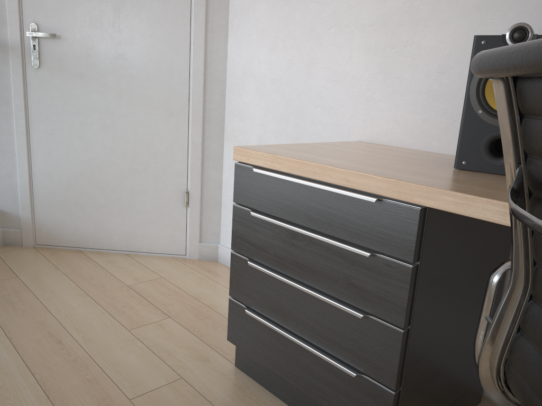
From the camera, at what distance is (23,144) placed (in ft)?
7.99

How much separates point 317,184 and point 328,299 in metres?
0.29

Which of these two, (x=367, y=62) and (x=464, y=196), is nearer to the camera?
(x=464, y=196)

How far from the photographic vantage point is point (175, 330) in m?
1.80

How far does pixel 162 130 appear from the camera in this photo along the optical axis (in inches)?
94.3

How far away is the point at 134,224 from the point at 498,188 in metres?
1.97

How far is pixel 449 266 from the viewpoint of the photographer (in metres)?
1.10

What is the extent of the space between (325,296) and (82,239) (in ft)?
5.91

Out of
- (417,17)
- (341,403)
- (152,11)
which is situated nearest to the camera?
(341,403)

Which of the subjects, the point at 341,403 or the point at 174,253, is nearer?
the point at 341,403

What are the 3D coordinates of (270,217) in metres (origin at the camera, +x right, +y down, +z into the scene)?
(0.00, 0.04, 1.30)

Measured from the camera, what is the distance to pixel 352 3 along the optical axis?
1.73 meters

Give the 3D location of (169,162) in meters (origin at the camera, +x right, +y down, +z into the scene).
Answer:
(-0.53, -0.21, 2.43)

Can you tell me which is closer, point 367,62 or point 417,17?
point 417,17

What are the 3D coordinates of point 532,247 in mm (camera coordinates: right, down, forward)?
(399, 67, 716)

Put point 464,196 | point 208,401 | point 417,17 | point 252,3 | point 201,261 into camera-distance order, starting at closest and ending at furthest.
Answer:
1. point 464,196
2. point 208,401
3. point 417,17
4. point 252,3
5. point 201,261

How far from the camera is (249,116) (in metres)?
2.23

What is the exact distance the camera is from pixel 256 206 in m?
1.34

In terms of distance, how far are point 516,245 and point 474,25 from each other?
3.10 ft

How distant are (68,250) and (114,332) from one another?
3.18 ft

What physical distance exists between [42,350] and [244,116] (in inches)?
51.3

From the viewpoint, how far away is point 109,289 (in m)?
2.11

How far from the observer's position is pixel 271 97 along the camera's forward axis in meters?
2.10
